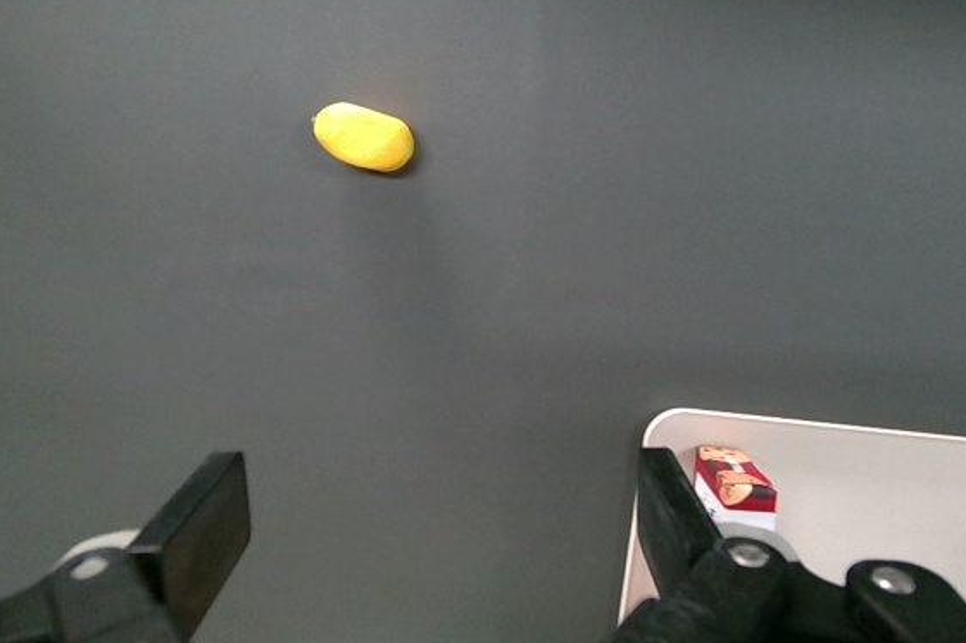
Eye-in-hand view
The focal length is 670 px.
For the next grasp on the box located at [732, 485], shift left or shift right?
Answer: Right.
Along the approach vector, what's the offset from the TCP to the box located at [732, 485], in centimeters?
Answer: Around 33.4 cm.
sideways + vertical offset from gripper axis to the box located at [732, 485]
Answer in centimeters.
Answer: Right by 20.9 cm, down by 20.1 cm.
